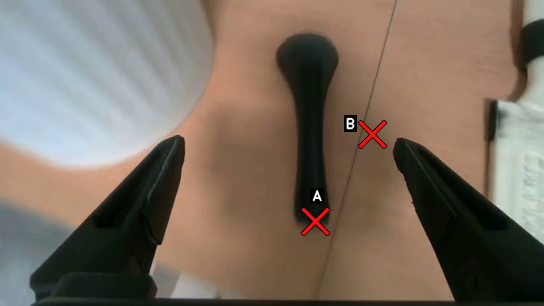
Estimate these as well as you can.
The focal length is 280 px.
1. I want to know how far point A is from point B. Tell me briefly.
Roughly 7.7 cm.
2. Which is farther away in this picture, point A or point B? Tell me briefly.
Farther: point B
